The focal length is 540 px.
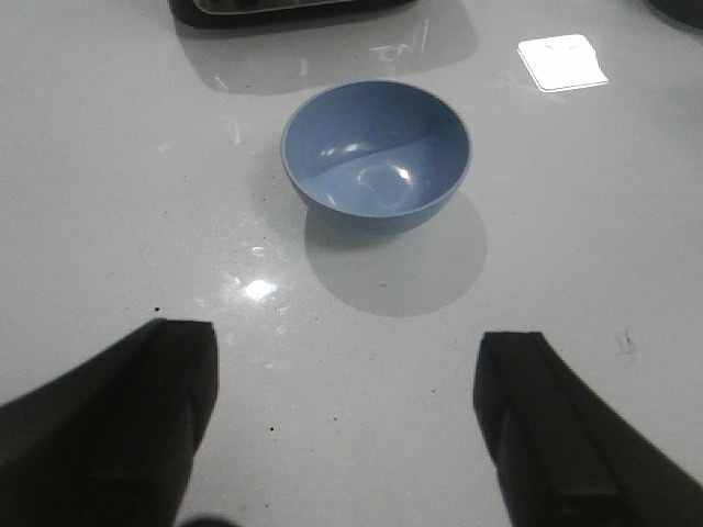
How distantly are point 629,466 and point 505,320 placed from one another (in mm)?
294

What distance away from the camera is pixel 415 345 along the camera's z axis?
1.146 feet

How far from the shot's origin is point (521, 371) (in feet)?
0.311

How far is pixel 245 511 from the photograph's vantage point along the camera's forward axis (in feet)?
0.967

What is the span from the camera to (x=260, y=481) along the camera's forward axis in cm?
30.3

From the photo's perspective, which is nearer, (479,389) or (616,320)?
(479,389)

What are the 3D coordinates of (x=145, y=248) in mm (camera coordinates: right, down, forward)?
(-151, 7, 396)

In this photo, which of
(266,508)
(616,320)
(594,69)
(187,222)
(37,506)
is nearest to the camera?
(37,506)

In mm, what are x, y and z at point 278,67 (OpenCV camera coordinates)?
(-71, -164, 516)

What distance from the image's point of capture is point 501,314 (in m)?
0.361

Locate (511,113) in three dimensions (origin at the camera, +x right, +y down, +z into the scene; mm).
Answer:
(140, -110, 475)

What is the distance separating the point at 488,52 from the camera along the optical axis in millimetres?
526

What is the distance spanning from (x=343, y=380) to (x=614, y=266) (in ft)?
0.681

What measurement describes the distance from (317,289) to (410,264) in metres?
0.069

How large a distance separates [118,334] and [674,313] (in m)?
0.368

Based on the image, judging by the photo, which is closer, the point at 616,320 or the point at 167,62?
the point at 616,320

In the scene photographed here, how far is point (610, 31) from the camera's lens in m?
0.542

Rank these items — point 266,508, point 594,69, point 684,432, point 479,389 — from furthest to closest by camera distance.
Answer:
point 594,69 > point 684,432 > point 266,508 > point 479,389

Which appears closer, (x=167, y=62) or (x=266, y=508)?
(x=266, y=508)

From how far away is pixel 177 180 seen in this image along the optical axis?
17.07 inches

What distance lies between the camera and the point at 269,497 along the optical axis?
0.298 m

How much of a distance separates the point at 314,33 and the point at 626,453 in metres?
0.533

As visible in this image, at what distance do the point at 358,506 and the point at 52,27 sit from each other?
1.783 feet
